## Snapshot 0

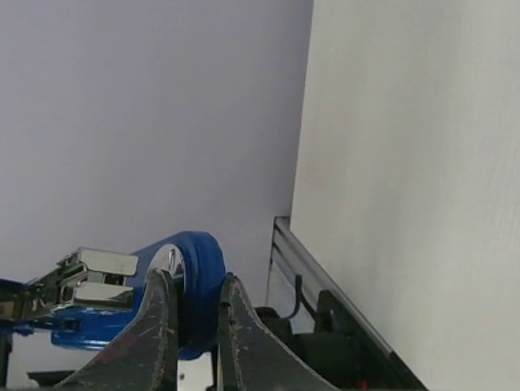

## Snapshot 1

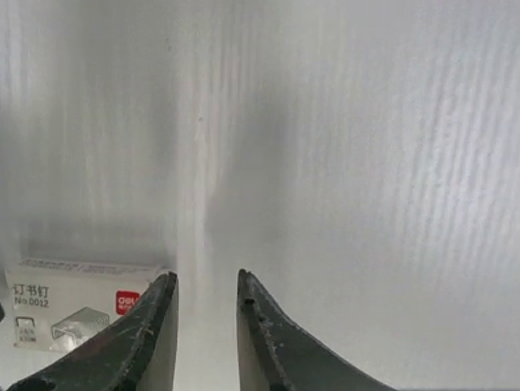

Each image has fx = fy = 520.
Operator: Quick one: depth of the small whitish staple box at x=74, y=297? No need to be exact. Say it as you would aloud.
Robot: one hundred seventy-five millimetres
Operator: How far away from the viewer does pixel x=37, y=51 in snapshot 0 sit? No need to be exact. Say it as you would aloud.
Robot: six hundred fifty-eight millimetres
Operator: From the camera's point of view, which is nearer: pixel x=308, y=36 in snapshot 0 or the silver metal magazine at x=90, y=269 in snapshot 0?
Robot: the silver metal magazine at x=90, y=269 in snapshot 0
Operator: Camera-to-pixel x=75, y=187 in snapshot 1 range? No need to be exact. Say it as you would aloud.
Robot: one hundred seventy-eight millimetres
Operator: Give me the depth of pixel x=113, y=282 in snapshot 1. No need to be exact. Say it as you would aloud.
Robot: one hundred seventy-two millimetres
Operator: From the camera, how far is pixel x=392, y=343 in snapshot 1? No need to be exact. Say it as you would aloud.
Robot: one hundred eighty millimetres
